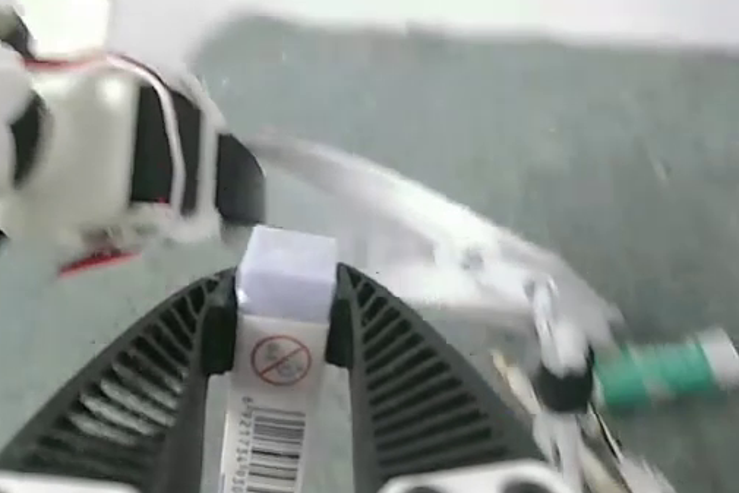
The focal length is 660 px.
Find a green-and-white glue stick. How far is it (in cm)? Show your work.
Location: (638, 376)
Edge pixels: (662, 346), (673, 397)
Size in the image = sqrt((673 - 662)**2 + (397 - 346)**2) = 52 px
Real size ~ 2.4 cm
Depth = focal length * real size / size in the image = 660 * 2.4 / 52 = 30.5 cm
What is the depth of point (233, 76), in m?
0.651
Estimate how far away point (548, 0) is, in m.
0.510
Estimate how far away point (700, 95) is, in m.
0.425
